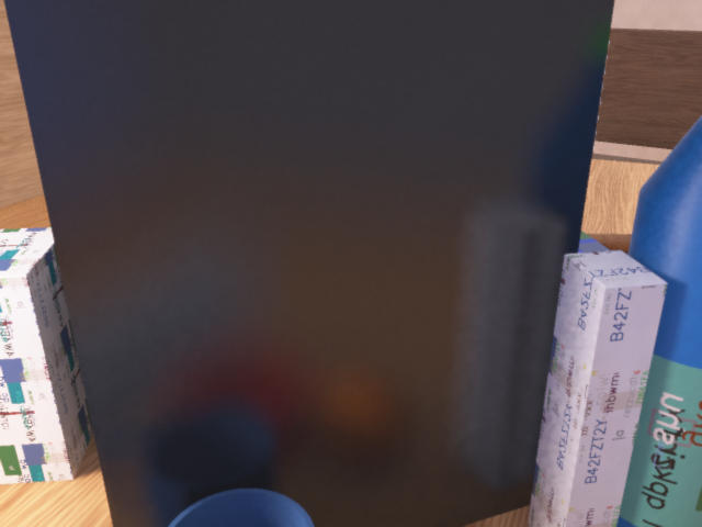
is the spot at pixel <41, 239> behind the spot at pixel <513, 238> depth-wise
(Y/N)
Y

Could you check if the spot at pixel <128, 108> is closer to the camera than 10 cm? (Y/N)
N

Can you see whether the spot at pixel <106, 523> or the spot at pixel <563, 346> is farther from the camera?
The spot at pixel <106, 523>

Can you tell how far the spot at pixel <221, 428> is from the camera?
Approx. 34.3 cm

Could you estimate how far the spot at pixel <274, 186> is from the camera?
Approx. 30.2 cm

